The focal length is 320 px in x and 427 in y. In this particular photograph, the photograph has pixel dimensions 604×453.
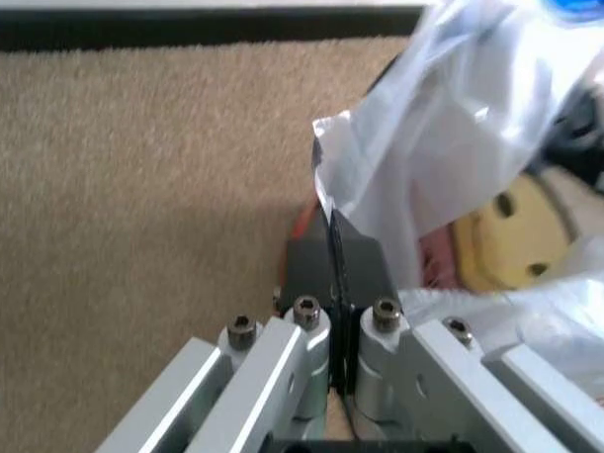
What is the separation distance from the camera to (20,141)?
1.278ft

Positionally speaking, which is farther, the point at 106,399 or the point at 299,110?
the point at 299,110

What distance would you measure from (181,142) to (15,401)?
0.920ft

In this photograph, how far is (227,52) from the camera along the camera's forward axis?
1.618 feet

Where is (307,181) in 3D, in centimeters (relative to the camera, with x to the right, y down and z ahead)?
(0.9, -5.1, 48.6)

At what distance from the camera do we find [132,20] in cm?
42.5

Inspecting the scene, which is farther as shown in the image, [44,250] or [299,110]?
[299,110]

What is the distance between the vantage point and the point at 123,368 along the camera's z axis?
1.187ft

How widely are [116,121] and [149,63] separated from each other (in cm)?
8.0

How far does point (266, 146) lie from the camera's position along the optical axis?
480 mm

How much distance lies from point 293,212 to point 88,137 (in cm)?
27.7

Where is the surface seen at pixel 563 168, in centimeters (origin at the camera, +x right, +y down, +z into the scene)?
(19.0, -3.1, 23.4)

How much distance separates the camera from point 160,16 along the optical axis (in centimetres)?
43.3

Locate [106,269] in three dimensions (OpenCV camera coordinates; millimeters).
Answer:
(-234, 39, 382)

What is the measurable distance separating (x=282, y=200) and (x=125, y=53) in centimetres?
26.8

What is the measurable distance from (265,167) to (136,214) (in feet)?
0.581

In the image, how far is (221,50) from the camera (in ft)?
1.612

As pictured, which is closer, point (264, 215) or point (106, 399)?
point (106, 399)

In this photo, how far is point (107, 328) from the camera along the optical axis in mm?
367

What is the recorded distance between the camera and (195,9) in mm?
442

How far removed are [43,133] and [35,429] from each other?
25.9cm
